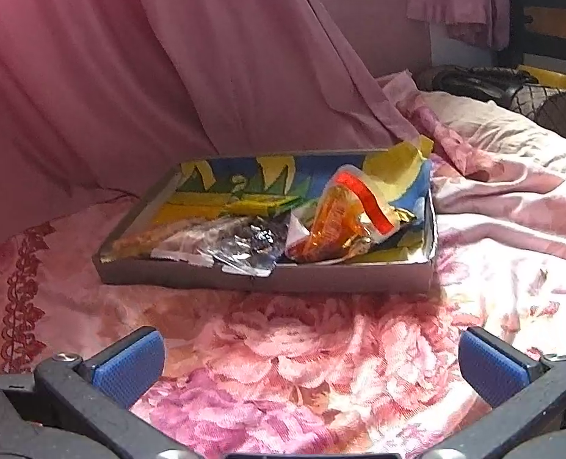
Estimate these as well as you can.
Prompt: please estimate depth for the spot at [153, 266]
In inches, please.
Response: approximately 17.0 in

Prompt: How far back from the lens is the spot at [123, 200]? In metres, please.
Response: approximately 0.646 m

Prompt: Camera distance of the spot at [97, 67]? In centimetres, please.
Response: approximately 64.3 cm

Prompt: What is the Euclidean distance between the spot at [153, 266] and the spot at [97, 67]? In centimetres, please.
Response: approximately 39.4 cm

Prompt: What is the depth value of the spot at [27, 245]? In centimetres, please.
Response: approximately 53.3 cm

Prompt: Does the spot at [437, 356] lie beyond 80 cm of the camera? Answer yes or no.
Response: no

